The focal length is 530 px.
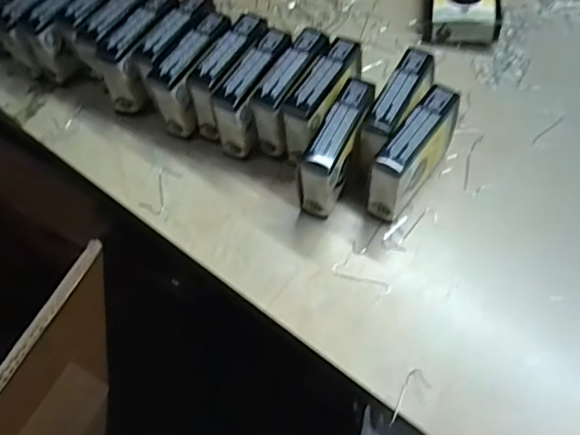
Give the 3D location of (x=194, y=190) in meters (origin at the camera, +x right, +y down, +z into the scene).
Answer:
(-0.066, -0.019, 0.362)

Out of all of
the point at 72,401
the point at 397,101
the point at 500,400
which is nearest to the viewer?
the point at 500,400

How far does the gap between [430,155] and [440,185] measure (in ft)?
0.12

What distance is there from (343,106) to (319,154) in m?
0.04

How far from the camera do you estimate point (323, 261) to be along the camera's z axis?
33.2cm

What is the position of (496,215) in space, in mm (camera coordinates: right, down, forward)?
(135, -1, 343)

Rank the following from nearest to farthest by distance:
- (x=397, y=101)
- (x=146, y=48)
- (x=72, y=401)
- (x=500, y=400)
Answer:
(x=500, y=400) → (x=397, y=101) → (x=146, y=48) → (x=72, y=401)

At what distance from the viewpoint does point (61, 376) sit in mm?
403

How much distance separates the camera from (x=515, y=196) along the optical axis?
0.35m

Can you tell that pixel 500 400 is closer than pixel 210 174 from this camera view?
Yes

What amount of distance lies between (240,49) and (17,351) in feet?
0.81

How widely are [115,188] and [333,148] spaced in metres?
0.16

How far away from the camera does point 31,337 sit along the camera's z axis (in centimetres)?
35.6

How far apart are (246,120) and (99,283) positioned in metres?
0.18

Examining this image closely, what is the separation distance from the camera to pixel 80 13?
37.0 centimetres

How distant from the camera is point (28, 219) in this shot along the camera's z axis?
0.65m

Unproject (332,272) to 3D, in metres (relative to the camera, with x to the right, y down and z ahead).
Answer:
(0.026, 0.034, 0.328)

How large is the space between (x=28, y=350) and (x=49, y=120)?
0.17 meters

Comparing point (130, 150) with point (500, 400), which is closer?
point (500, 400)

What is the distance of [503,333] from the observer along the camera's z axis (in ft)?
0.99

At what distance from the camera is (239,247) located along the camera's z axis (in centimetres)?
33.7

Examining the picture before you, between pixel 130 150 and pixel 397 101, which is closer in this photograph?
pixel 397 101

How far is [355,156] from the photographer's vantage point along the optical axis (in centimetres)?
33.7
